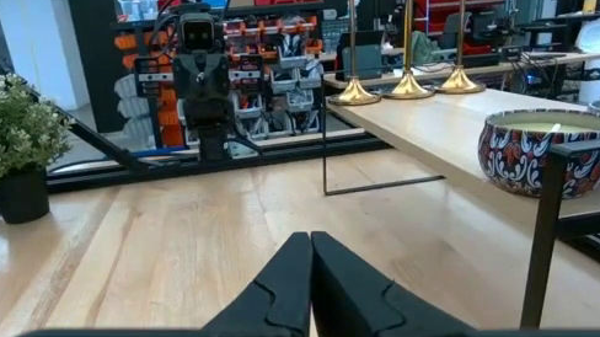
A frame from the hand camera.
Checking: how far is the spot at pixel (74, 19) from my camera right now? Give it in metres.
4.38 m
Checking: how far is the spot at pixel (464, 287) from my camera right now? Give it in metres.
0.39 m
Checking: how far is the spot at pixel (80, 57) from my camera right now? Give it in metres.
4.49 m
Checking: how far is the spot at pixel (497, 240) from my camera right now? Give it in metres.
0.47 m
